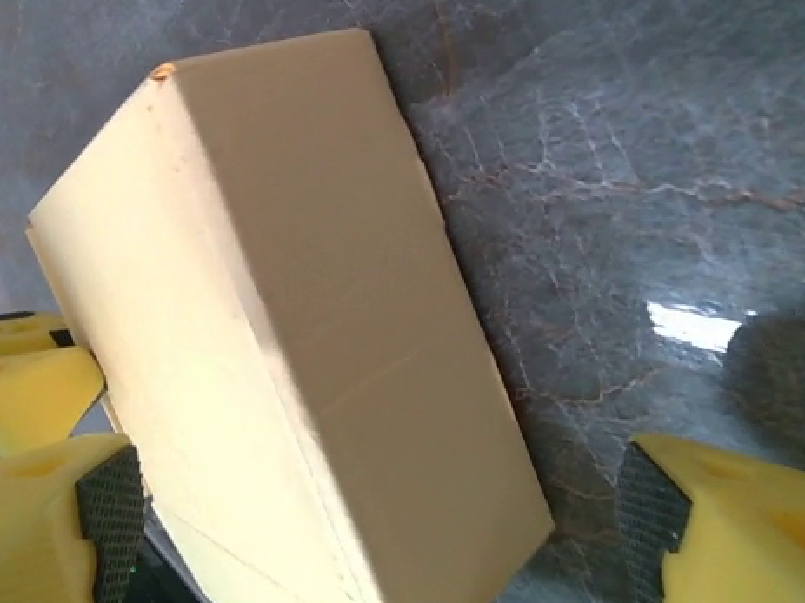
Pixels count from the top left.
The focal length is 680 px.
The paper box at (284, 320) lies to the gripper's left.
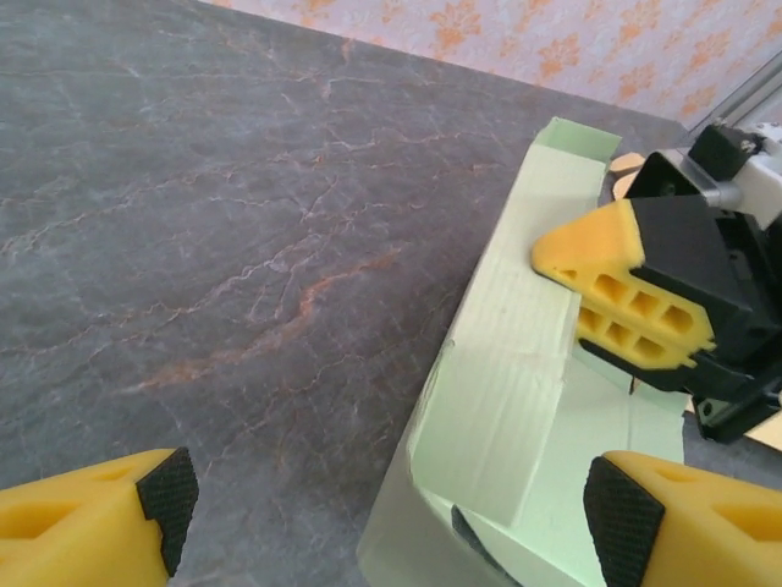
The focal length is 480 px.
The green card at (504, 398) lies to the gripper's right.
